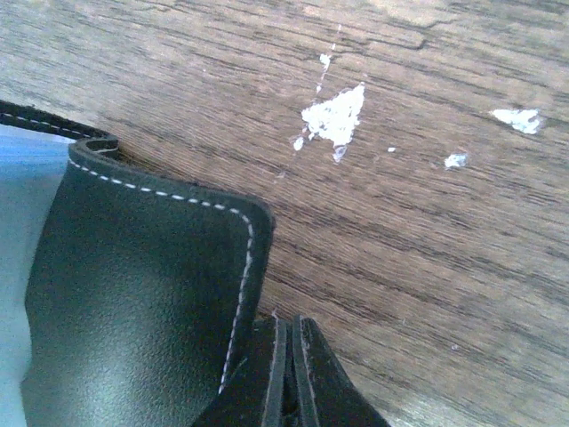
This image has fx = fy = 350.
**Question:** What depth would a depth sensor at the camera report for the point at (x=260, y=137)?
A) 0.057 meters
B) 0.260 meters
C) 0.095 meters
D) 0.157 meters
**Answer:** C) 0.095 meters

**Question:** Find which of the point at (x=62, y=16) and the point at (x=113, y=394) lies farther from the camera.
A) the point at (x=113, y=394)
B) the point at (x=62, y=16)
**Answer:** B) the point at (x=62, y=16)

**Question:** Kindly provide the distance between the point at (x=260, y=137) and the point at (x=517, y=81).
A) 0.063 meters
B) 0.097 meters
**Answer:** A) 0.063 meters

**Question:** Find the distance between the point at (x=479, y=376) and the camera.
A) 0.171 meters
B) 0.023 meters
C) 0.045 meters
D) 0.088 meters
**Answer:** D) 0.088 meters

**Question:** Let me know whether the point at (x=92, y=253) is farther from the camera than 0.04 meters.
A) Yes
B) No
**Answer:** A) Yes

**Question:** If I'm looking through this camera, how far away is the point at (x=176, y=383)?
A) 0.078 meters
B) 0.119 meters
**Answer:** A) 0.078 meters

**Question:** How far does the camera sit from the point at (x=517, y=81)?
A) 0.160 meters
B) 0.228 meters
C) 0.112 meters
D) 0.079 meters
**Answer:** D) 0.079 meters

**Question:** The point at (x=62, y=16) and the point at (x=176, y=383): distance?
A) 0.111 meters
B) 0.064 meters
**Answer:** A) 0.111 meters

